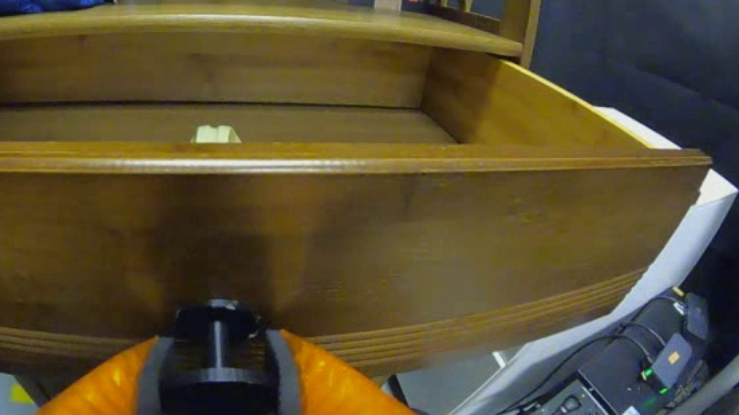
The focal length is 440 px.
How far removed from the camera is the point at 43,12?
0.25 m

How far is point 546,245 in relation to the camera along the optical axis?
0.19 meters

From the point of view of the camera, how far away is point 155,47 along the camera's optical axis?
1.184 ft

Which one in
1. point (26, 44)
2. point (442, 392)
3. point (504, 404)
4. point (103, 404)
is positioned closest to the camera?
point (103, 404)

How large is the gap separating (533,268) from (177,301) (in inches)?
6.23

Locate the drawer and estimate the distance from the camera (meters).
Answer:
(208, 232), 0.128 meters

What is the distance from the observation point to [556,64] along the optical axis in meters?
1.17

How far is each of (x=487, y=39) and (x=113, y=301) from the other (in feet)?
1.20

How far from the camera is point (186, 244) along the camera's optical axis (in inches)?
5.05

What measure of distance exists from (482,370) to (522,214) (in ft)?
2.12

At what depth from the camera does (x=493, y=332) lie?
0.692 ft

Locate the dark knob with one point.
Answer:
(216, 350)

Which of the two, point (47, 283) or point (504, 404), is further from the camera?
point (504, 404)

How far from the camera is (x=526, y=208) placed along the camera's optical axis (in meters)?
0.17

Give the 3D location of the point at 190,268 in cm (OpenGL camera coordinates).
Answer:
(-5.7, -2.4, -13.5)

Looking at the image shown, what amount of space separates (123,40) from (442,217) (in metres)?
0.37

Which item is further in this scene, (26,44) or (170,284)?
(26,44)

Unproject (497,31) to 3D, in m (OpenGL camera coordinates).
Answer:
(0.138, 0.186, -0.387)

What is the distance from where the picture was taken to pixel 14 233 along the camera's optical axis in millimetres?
106
